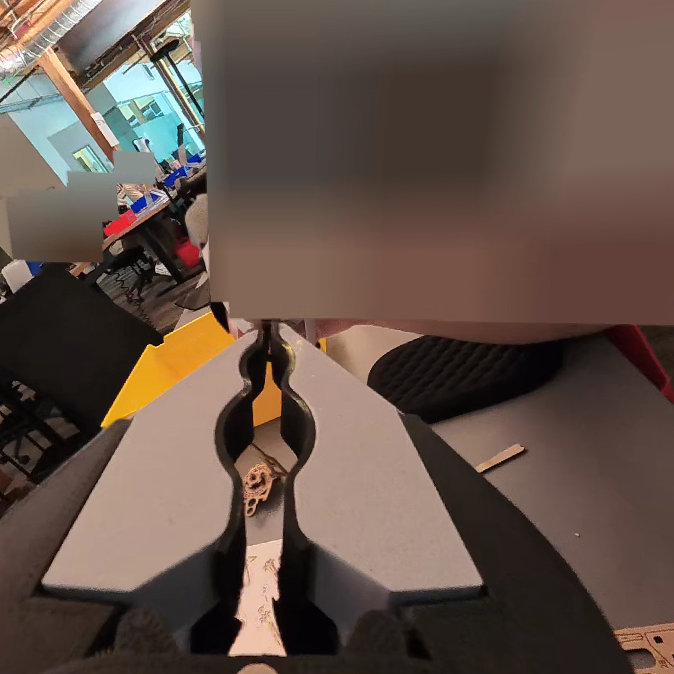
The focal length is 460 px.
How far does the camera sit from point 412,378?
1.619 feet

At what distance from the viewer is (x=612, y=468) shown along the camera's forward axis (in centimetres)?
34.6

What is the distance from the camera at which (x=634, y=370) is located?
40.9 cm

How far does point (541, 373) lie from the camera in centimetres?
43.4

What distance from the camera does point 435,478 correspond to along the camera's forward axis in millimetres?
83

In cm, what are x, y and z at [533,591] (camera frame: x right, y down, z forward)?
(2.6, 3.6, 6.6)

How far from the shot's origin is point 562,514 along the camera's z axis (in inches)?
13.11

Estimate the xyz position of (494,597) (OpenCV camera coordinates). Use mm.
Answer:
(21, 36, 64)

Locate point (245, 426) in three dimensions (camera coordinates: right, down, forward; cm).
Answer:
(-2.2, 2.2, 10.3)

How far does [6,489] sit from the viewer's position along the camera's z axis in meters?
2.593

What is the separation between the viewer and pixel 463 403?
17.51 inches

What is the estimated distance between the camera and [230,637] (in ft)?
1.137
